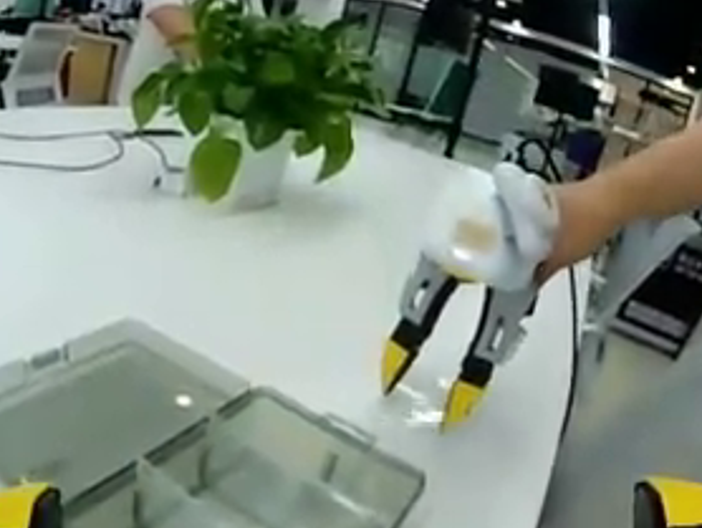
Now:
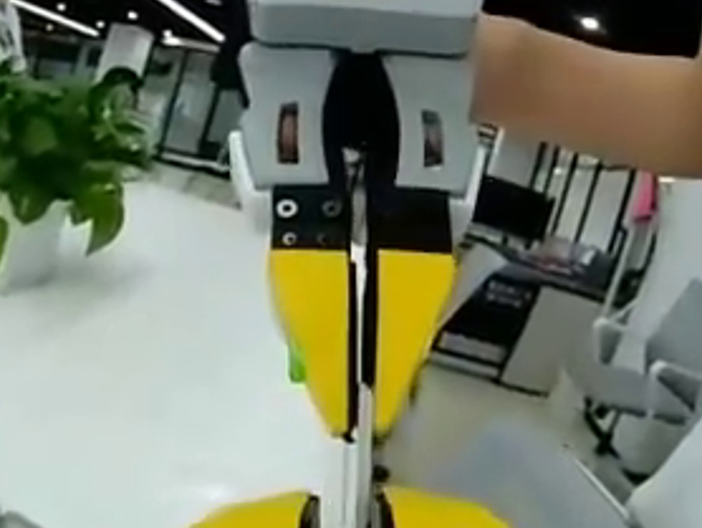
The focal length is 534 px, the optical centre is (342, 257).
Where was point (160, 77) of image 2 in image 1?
[359, 28]
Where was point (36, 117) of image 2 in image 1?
[272, 52]
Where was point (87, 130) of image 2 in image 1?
[320, 65]
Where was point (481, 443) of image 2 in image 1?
[684, 367]
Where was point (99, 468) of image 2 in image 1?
[332, 365]
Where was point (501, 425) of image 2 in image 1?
out of view
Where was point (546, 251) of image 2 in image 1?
out of view
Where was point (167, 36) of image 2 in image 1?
out of view
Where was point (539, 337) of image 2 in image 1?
out of view
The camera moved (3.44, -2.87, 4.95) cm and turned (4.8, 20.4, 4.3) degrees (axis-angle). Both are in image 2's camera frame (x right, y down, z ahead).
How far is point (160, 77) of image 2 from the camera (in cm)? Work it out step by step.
Match in image 1: (359, 28)
Lens distortion: too large to triangulate
Depth by eye ~ 491.1 cm
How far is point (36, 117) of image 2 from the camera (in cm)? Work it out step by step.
Match in image 1: (272, 52)
Lens distortion: too large to triangulate
Depth by eye ~ 55.6 cm
